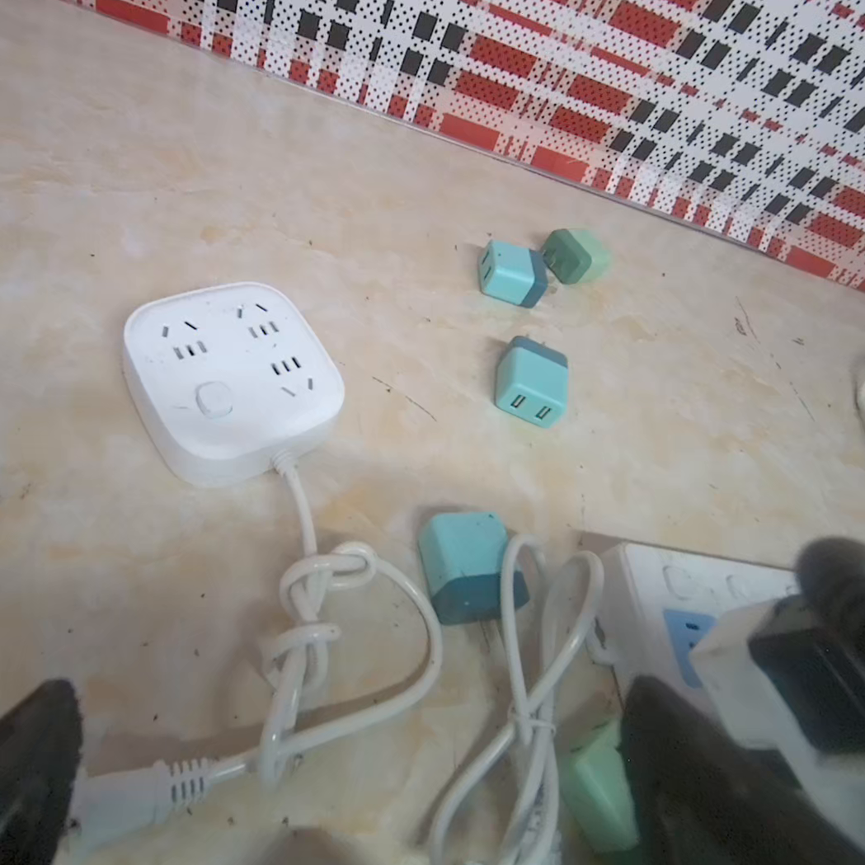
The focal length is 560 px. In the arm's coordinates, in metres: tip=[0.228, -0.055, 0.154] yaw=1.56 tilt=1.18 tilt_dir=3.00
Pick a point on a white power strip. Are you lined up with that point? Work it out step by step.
White power strip: at (670, 592)
Going straight down, the gripper lands at: (228, 814)
Error right in the image ≈ 0.209 m
Error up in the image ≈ 0.086 m
Image right, in the arm's axes = (cos(yaw), sin(yaw)) = (cos(1.56), sin(1.56)) = (0.011, 1.000)
Image up, in the arm's axes = (-sin(yaw), cos(yaw)) = (-1.000, 0.011)
Move = error right * image right + error up * image up = 0.209 * (0.011, 1.000) + 0.086 * (-1.000, 0.011) = (-0.084, 0.210) m
Target = tip + move = (0.228, -0.055) + (-0.084, 0.210) = (0.144, 0.155) m
Distance to move = sqrt((-0.084)^2 + 0.210^2) = 0.226 m
Lined up (within 0.02 m)? 0.226 >= 0.02, so no
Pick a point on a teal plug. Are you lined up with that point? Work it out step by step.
Teal plug: at (533, 369)
Going straight down, the gripper lands at: (228, 814)
Error right in the image ≈ 0.165 m
Error up in the image ≈ 0.221 m
Image right, in the arm's axes = (cos(yaw), sin(yaw)) = (cos(1.56), sin(1.56)) = (0.011, 1.000)
Image up, in the arm's axes = (-sin(yaw), cos(yaw)) = (-1.000, 0.011)
Move = error right * image right + error up * image up = 0.165 * (0.011, 1.000) + 0.221 * (-1.000, 0.011) = (-0.219, 0.167) m
Target = tip + move = (0.228, -0.055) + (-0.219, 0.167) = (0.009, 0.112) m
Distance to move = sqrt((-0.219)^2 + 0.167^2) = 0.275 m
Lined up (within 0.02 m)? 0.275 >= 0.02, so no
